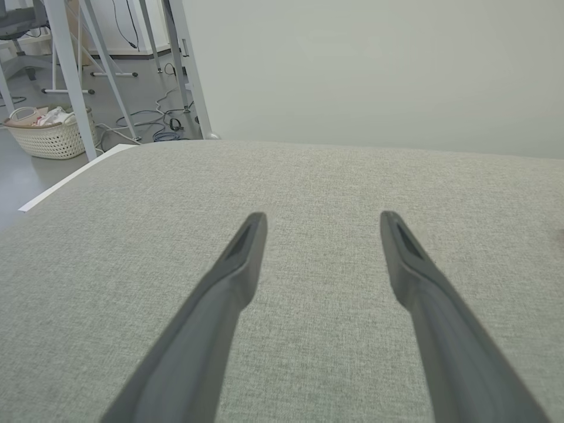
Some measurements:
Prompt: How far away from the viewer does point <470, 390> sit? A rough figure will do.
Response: 5 cm

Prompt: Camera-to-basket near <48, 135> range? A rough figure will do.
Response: 111 cm

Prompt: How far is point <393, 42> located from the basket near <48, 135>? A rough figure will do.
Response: 124 cm

